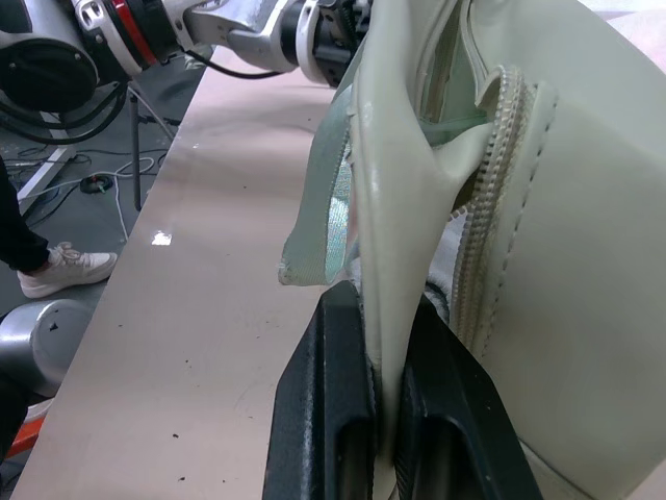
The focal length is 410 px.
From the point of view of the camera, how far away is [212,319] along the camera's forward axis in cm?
25.2

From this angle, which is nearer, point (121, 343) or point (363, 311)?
point (363, 311)

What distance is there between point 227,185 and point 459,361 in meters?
0.298

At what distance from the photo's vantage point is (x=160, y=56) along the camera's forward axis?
0.326 metres

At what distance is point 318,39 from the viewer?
0.291m

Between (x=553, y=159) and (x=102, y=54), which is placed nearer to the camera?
(x=553, y=159)

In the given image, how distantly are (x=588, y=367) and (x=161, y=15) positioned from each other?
34.5cm

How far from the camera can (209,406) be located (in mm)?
216

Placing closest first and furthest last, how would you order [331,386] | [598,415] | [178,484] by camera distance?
[331,386] < [598,415] < [178,484]

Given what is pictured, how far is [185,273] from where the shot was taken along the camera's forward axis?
276 millimetres

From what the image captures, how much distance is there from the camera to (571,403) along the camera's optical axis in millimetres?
83

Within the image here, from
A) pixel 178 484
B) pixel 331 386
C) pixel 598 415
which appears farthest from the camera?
pixel 178 484

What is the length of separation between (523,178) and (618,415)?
0.051m

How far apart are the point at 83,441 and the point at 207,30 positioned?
0.293 metres

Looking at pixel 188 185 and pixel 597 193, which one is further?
pixel 188 185

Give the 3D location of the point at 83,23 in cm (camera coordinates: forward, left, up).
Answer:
(28.9, 17.3, 16.2)

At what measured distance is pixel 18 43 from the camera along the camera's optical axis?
9.95 inches

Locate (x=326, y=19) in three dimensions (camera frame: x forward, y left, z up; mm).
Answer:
(282, 1, 159)

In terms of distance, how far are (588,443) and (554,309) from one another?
0.029m

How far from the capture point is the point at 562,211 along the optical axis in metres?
0.074

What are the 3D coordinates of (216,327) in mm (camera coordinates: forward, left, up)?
(248, 66, -47)

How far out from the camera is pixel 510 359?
8.6 cm

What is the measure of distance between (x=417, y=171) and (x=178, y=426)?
20.1cm
